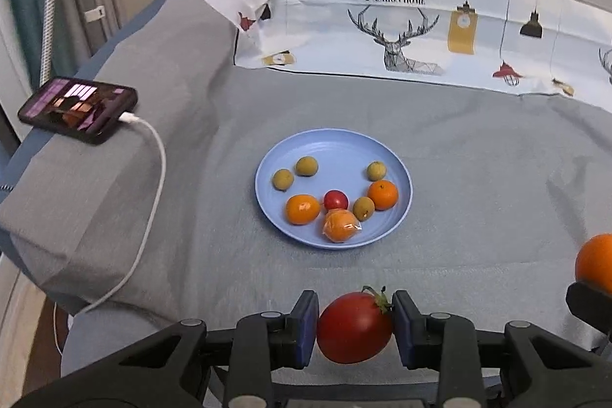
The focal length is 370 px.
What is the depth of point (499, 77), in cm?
67.7
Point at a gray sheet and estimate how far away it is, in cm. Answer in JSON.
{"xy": [490, 177], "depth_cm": 50.5}
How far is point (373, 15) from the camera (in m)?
0.670
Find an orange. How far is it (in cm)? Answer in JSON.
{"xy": [608, 267], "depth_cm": 13.0}
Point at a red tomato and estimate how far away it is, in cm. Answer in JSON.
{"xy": [354, 328], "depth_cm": 12.8}
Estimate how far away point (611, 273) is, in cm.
12.9
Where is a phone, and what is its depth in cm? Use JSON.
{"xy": [79, 110], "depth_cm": 27.5}
